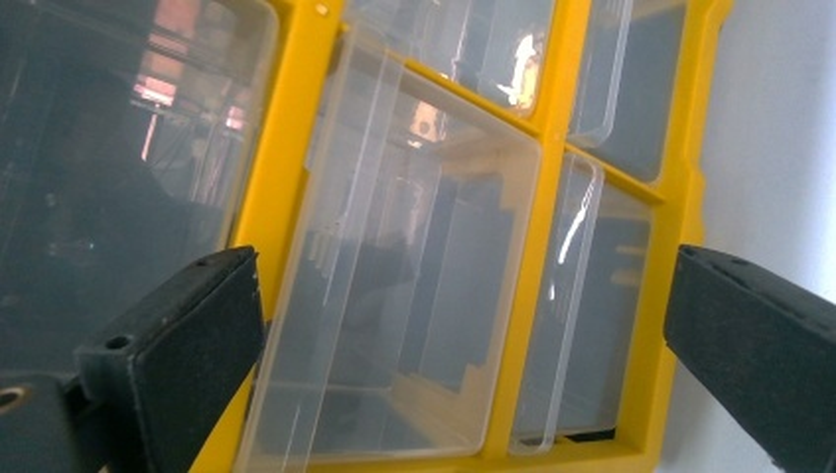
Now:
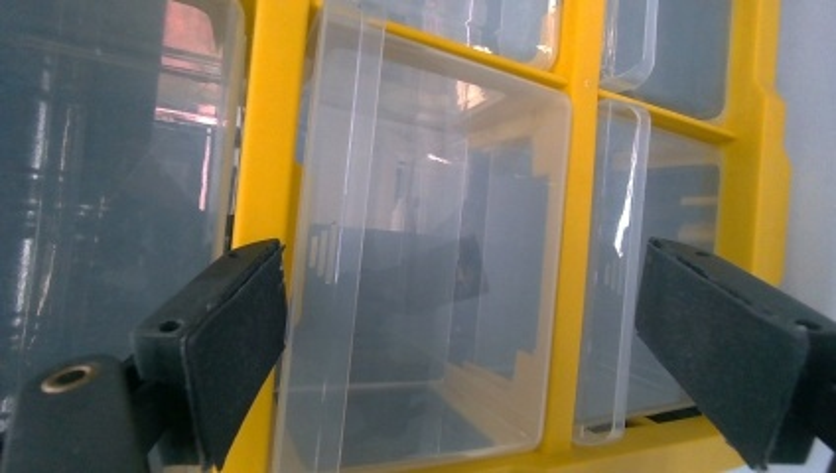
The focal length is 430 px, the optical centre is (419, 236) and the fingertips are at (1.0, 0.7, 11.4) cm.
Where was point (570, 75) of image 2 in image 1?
[544, 127]
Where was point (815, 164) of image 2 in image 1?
[721, 233]
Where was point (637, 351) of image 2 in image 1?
[568, 378]
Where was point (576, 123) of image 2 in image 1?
[544, 168]
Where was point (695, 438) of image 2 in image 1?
[606, 457]
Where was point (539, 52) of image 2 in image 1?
[517, 101]
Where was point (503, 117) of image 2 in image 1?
[478, 152]
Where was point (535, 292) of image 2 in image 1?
[491, 313]
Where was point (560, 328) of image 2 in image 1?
[510, 348]
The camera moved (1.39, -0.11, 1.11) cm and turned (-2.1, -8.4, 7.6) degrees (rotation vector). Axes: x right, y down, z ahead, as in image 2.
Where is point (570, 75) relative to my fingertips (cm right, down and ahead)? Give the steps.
In image 1: (544, 127)
Lens distortion: small
With the camera's turn undone = (544, 127) rotated by (2.1, 8.4, -7.6) degrees = (600, 83)
Shift in x = 600 - 570 = 30 px
Pixels from centre = 600 - 419 = 181 px
Depth = (focal length × move right - pixels from centre × move ahead) / shift = (430 × 1.39 - 181 × 1.11) / 30 = (597.7 - 200.91) / 30 = 396.79 / 30 = 13.2 cm
Right of the camera = (x - centre x) × depth / focal length = (570 - 419) × 13.2 / 430 = 4.6 cm
Down from the camera = (y - centre y) × depth / focal length = (75 - 236) × 13.2 / 430 = -4.9 cm
From the fingertips = (right, down, depth) - fingertips = (4.6, -4.9, 13.2) - (1.0, 0.7, 11.4) = (3.6, -5.6, 1.8) cm
If I closed now, would that point be between the fingertips? no
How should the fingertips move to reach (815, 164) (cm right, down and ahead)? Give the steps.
In image 1: (721, 233)
Lens distortion: small
With the camera's turn undone = (721, 233) rotated by (2.1, 8.4, -7.6) degrees = (823, 166)
Shift in x = 823 - 815 = 8 px, too small to triangulate
Estimated depth ≈ 17.5 cm
Right of the camera ≈ 16.3 cm
Down from the camera ≈ -3.0 cm
From the fingertips = (right, down, depth) - fingertips = (16.3, -3.0, 17.5) - (1.0, 0.7, 11.4) = (15.3, -3.7, 6.1) cm
If I closed now, would that point be between the fingertips? no
